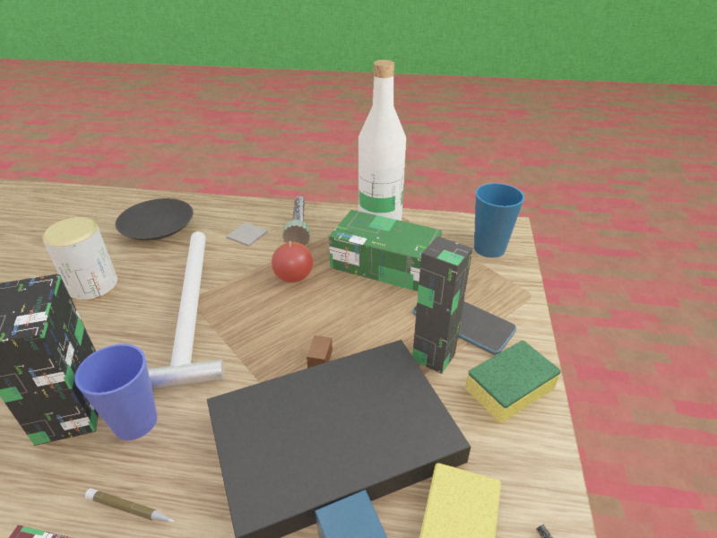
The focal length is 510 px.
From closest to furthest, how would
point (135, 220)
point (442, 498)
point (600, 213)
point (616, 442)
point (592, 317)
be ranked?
point (442, 498) < point (135, 220) < point (616, 442) < point (592, 317) < point (600, 213)

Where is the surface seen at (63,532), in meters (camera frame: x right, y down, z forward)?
(-0.298, 0.265, 0.512)

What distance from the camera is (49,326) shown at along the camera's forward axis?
0.523m

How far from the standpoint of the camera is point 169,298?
79.2 centimetres

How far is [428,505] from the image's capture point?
1.644ft

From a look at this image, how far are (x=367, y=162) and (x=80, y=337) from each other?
472mm

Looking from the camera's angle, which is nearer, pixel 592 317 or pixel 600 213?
pixel 592 317

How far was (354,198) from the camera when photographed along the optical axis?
248.5 cm

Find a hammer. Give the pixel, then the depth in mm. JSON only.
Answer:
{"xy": [186, 331], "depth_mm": 701}

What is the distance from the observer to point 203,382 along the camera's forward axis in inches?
25.64

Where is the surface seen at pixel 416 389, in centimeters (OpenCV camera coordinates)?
(6.9, 14.4, 60.9)

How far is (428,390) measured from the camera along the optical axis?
60.7 cm

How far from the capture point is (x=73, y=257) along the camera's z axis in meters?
0.736

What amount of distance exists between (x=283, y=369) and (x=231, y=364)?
7.2 cm

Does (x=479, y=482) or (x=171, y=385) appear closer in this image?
(x=479, y=482)

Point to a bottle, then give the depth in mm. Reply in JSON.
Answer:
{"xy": [382, 151], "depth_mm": 785}

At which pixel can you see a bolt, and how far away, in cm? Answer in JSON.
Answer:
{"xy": [297, 226], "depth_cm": 86.6}

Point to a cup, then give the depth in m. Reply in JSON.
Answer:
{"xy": [496, 217], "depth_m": 0.810}

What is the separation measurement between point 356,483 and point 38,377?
349mm

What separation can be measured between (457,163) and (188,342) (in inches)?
91.57

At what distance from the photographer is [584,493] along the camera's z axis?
54.1cm
